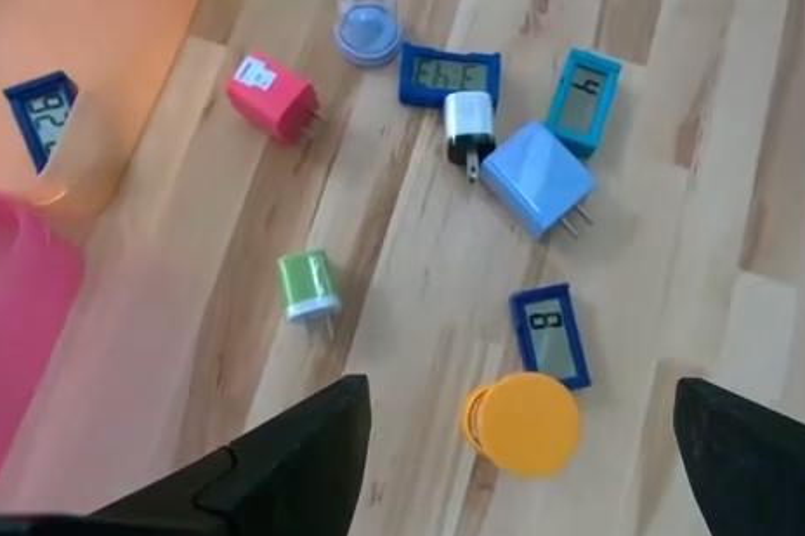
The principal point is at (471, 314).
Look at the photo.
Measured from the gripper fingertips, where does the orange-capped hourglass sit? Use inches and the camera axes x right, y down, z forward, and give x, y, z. (0.5, 1.1, 5.0)
